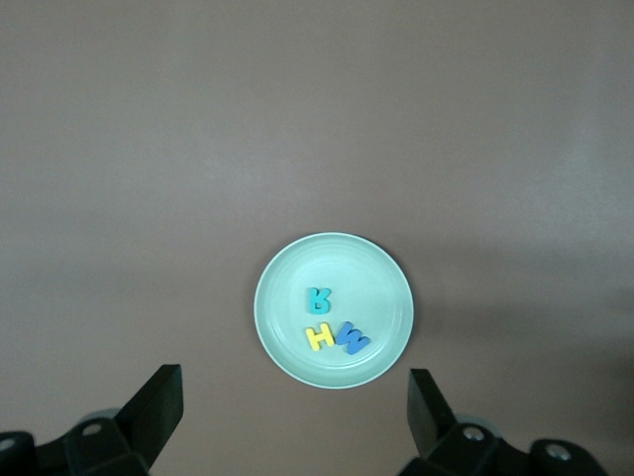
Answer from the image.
How far forward is the mint plate located at x=376, y=288, measured from the fingertips along where the gripper points? A rough figure will do.
Answer:
33 centimeters
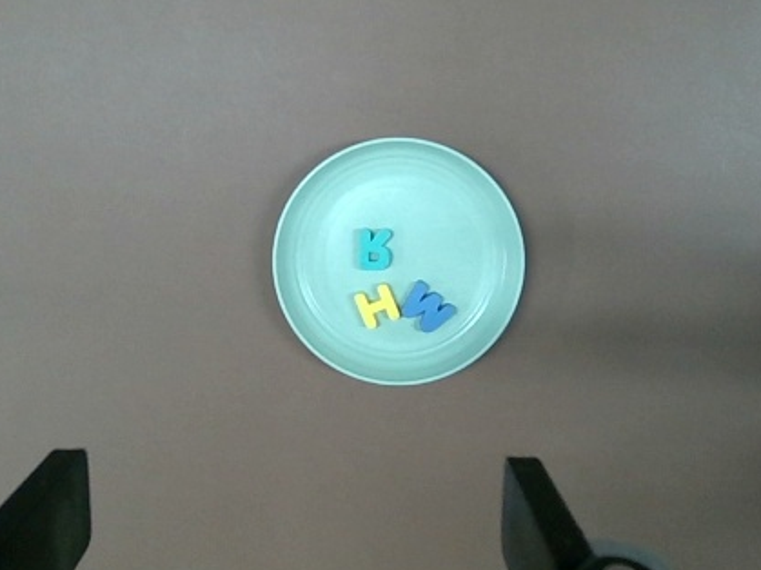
How far forward is the mint plate located at x=465, y=226, measured from the fingertips along where the gripper points? A rough figure will do.
Answer:
41 centimeters
